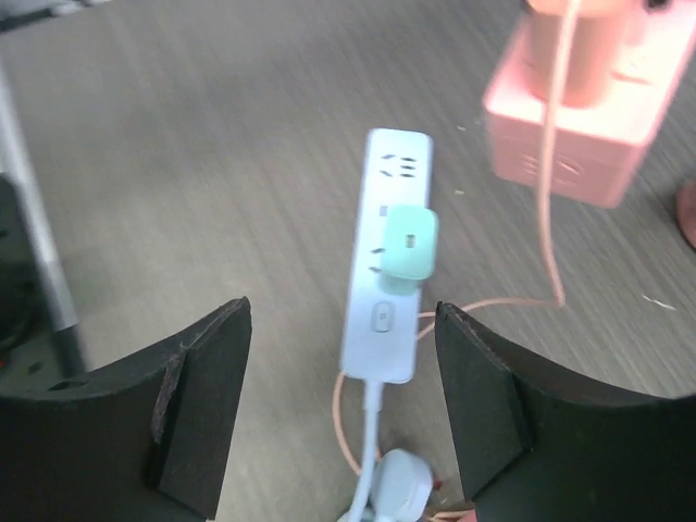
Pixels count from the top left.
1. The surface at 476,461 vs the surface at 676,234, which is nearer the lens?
the surface at 476,461
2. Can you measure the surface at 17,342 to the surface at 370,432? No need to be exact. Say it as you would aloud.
twenty-three centimetres
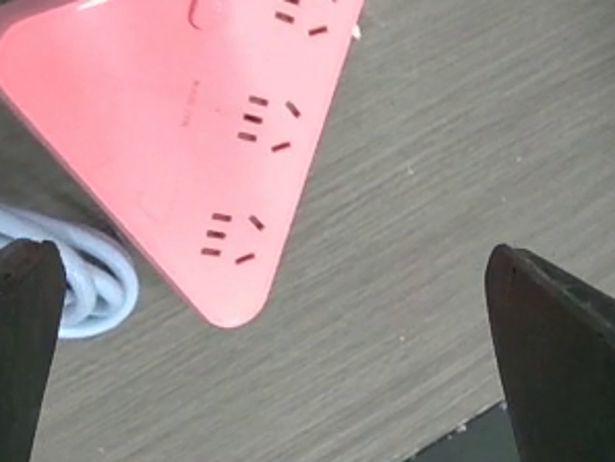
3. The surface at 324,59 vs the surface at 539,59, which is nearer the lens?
the surface at 324,59
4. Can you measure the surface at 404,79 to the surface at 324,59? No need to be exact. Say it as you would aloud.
six centimetres
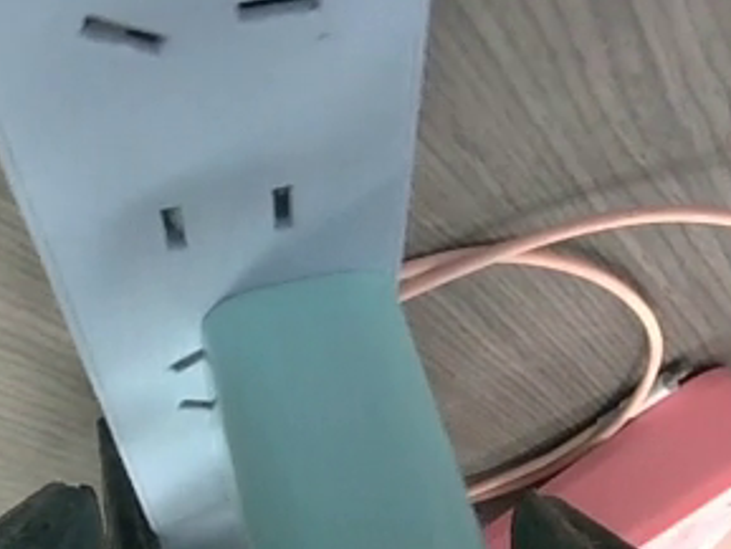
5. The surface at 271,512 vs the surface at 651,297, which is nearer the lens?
the surface at 271,512
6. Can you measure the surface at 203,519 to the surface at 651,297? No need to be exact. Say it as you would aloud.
eleven centimetres
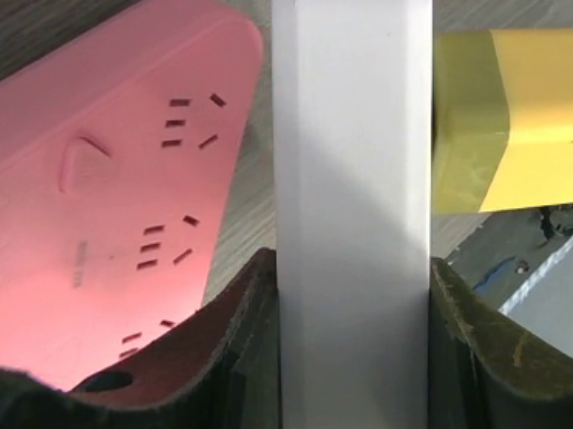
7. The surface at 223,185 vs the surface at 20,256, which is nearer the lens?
the surface at 20,256
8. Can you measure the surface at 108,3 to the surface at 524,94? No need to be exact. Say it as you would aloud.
thirteen centimetres
